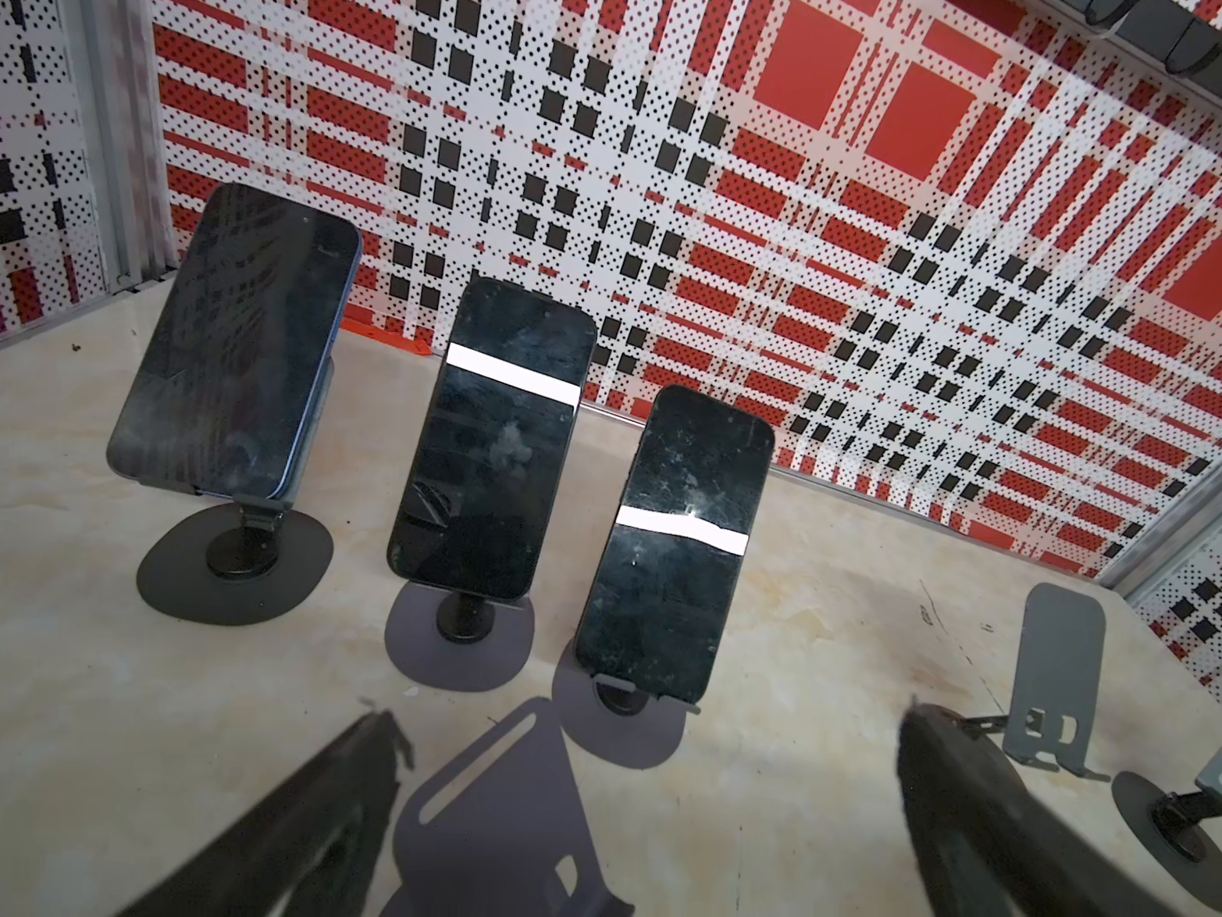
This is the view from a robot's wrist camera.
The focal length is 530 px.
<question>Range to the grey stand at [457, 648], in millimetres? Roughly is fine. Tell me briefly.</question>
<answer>The grey stand at [457, 648] lies at roughly 302 millimetres from the camera.</answer>
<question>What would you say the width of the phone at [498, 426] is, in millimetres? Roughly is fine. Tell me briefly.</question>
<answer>Measured across, the phone at [498, 426] comes to 71 millimetres.</answer>
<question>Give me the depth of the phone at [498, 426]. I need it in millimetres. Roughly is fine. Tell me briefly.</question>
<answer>In this image, the depth of the phone at [498, 426] is roughly 270 millimetres.</answer>
